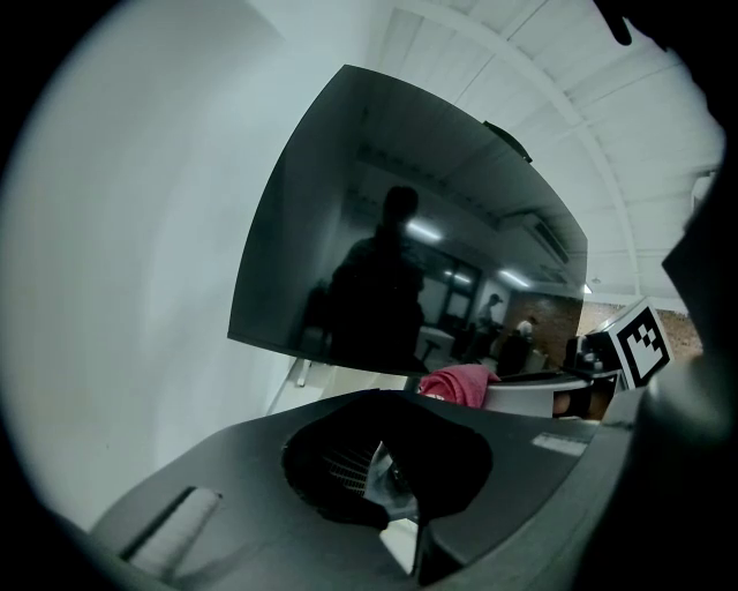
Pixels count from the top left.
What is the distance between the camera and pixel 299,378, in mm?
Around 1579 mm
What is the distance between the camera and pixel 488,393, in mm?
Around 116 mm
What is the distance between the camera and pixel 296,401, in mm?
Around 1285 mm
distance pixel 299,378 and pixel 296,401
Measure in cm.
Around 31.7 cm
